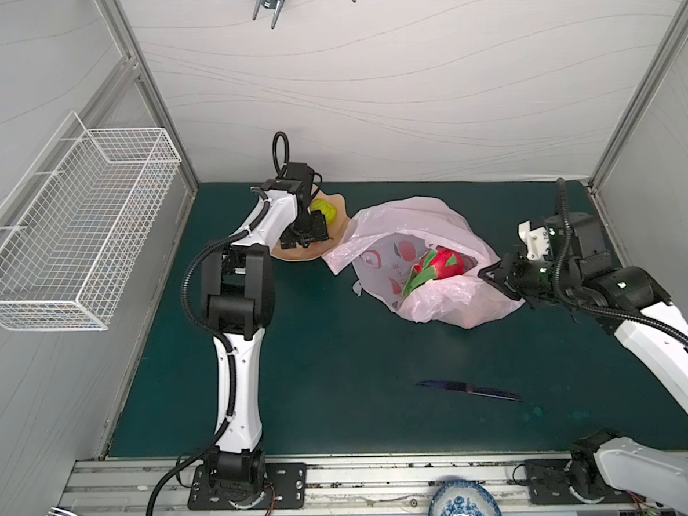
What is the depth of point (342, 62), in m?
0.97
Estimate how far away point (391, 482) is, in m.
0.77
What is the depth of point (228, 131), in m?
1.13
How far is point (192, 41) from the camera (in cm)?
95.5
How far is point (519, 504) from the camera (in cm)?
74.6
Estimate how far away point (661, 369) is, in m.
0.49
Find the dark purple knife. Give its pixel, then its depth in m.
(454, 385), 0.873 m
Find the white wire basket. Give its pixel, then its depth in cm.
(107, 188), 78.7 cm
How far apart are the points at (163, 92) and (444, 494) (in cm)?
105.5
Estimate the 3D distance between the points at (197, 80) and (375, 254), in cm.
59.6
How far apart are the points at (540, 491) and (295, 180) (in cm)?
73.3
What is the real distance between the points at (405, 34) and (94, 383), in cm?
95.9
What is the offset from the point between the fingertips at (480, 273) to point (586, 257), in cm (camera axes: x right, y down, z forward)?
9.5, -4.6, -19.5
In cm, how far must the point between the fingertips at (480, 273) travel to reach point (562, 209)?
22.9
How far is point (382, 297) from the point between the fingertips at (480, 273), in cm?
23.8
